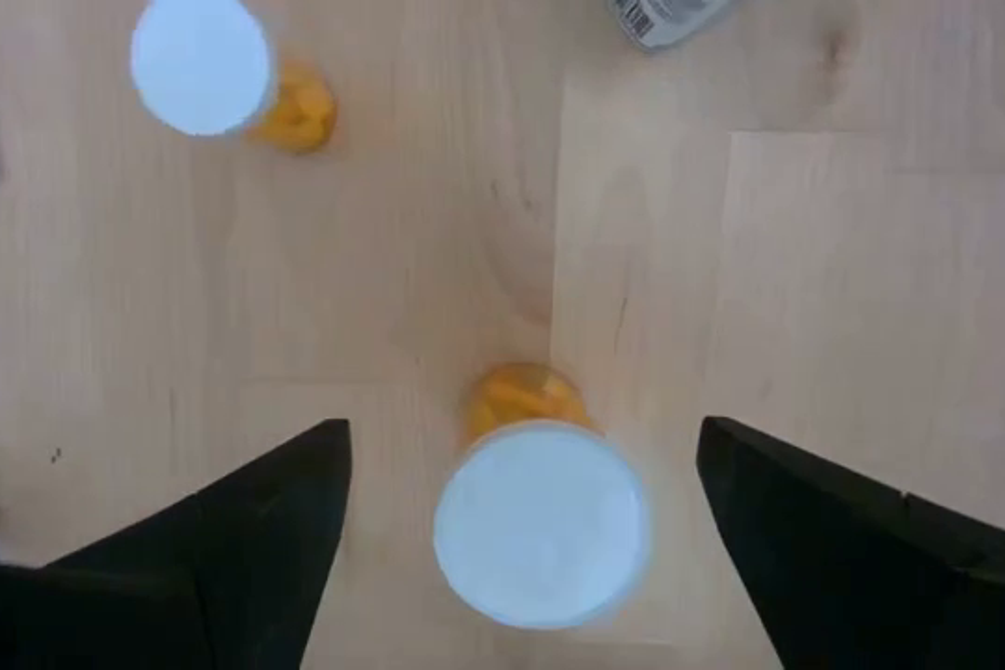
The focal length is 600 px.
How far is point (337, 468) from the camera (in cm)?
9.7
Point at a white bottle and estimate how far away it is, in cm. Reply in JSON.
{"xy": [656, 34], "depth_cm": 15.0}
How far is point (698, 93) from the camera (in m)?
0.162
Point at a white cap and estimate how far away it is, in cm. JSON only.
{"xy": [544, 509], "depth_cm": 11.5}
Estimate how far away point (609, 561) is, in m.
0.114
